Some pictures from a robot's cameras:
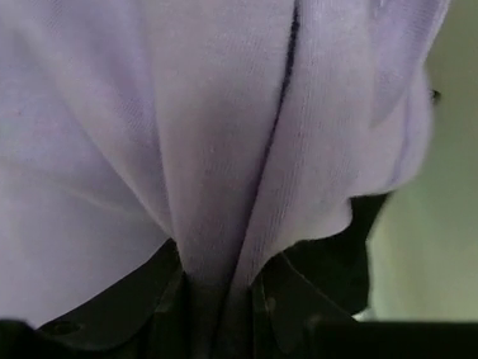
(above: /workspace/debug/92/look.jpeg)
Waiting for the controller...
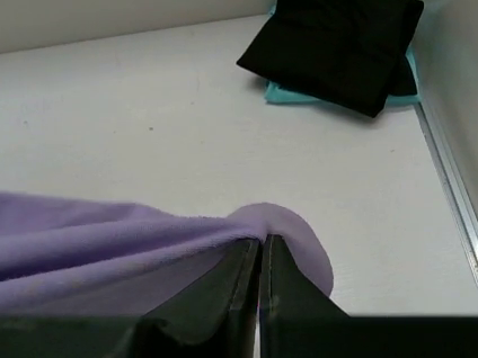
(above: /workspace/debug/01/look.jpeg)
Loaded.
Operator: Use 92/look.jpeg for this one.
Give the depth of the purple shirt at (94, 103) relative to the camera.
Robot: It's 146 mm away.
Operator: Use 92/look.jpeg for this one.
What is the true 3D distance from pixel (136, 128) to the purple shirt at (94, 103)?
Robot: I'd say 15 mm.
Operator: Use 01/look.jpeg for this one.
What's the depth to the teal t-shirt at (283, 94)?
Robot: Its depth is about 657 mm.
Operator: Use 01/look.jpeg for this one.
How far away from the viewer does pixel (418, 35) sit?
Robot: Around 663 mm.
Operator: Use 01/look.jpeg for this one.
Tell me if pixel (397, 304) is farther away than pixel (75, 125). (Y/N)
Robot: N
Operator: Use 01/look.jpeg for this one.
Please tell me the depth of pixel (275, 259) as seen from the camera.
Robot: It's 114 mm away.
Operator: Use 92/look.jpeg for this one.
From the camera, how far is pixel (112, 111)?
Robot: About 145 mm.
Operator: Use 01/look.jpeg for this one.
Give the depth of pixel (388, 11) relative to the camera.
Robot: It's roughly 606 mm from the lens.
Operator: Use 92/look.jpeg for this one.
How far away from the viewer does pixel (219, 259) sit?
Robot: The camera is 110 mm from pixel (219, 259).
